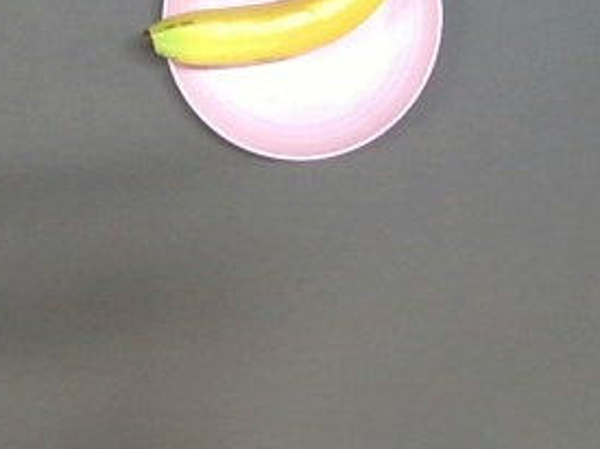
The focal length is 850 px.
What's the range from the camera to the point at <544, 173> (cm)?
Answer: 66.0 centimeters
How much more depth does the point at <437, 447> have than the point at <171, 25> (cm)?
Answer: 15.2 centimeters
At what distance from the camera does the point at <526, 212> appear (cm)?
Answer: 66.6 centimeters
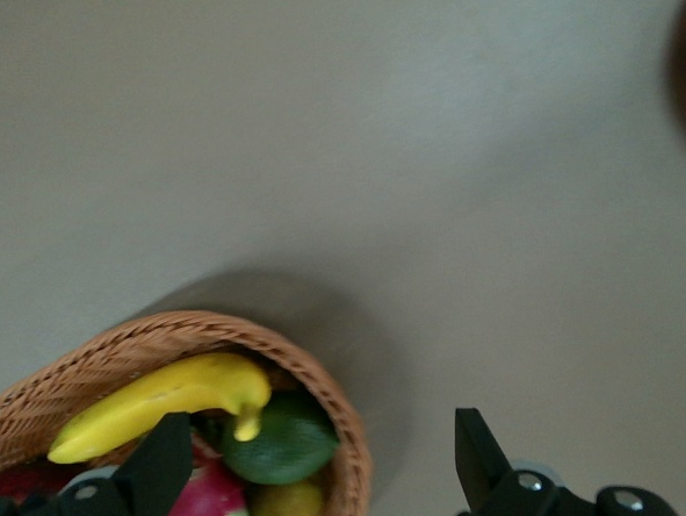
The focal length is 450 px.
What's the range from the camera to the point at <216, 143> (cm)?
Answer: 35.5 centimeters
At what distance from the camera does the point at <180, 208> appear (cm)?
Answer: 36.5 centimeters
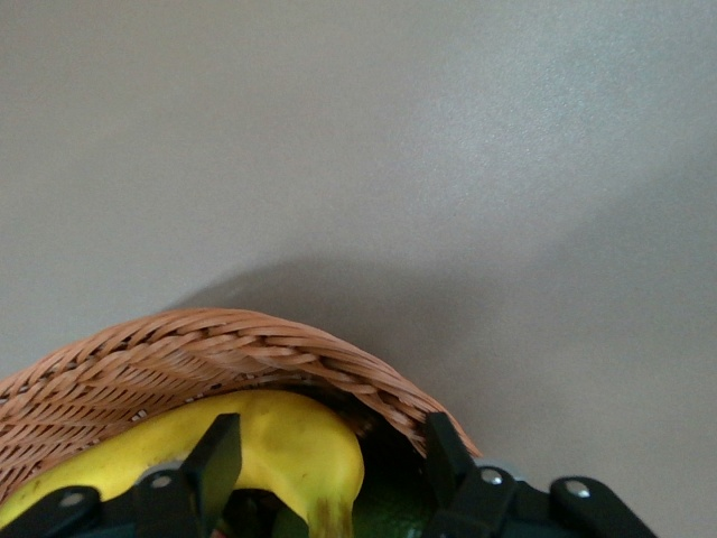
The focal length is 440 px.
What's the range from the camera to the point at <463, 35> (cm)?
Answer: 20.4 centimeters
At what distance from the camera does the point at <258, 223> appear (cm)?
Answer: 22.4 centimeters
